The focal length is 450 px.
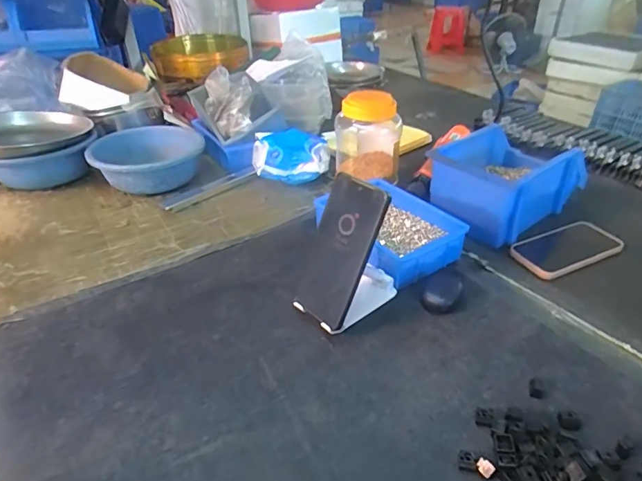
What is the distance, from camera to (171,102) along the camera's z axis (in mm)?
1172

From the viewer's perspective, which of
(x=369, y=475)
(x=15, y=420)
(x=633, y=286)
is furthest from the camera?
(x=633, y=286)

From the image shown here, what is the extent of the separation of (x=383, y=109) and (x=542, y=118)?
554 millimetres

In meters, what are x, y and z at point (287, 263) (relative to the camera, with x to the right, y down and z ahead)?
(-0.047, 0.033, 0.635)

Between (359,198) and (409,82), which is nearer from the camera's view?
(359,198)

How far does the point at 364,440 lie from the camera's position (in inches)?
15.98

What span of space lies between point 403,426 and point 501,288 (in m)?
0.254

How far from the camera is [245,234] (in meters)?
0.714

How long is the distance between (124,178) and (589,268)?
76.3 cm

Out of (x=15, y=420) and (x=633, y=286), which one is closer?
(x=15, y=420)

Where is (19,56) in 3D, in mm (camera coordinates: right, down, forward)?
(-681, -415, 1072)

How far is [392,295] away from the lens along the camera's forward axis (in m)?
0.571

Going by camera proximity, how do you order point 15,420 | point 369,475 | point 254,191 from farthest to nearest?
point 254,191 → point 15,420 → point 369,475

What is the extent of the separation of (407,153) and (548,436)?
0.672 m

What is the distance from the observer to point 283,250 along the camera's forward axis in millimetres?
657

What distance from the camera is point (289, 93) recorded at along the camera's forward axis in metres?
0.996

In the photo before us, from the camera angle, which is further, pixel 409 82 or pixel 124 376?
pixel 409 82

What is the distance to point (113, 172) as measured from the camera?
80.6cm

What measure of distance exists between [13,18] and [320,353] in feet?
4.126

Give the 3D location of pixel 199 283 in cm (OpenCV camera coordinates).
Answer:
(-16.3, 5.8, 61.3)

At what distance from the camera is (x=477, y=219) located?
65.4 cm

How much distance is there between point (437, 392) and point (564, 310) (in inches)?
8.59

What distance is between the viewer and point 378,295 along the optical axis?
568mm
